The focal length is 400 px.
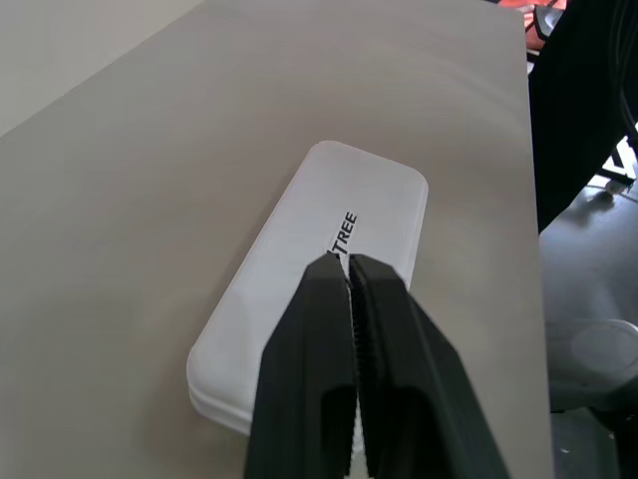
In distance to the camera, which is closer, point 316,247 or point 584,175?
point 316,247

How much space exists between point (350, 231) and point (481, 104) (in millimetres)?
252

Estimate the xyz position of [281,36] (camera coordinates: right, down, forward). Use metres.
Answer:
(-0.040, -0.219, 0.417)

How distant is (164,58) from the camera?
362 mm

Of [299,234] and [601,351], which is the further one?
[601,351]

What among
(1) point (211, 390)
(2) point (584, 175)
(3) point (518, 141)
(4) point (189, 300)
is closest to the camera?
(1) point (211, 390)

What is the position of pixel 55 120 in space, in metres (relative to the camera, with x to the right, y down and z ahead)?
(-0.198, -0.091, 0.292)

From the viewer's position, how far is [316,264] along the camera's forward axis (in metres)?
0.085

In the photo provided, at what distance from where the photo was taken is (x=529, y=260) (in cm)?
26.0

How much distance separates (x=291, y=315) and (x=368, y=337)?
0.046 feet

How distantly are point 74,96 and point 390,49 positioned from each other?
0.316 meters

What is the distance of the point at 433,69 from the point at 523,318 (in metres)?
0.298

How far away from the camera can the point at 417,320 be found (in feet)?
0.227

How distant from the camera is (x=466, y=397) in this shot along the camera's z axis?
61 mm

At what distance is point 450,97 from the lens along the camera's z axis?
38.5 cm

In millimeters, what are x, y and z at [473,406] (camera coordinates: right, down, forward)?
(24, 26, 61)

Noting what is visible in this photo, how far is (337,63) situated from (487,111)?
156 mm

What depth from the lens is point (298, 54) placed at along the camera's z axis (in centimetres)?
39.9

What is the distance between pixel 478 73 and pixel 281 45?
21.6cm

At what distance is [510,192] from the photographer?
30.5 centimetres

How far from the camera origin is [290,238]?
214 millimetres

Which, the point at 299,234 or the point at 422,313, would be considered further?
the point at 299,234

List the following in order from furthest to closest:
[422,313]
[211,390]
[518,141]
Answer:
[518,141], [211,390], [422,313]
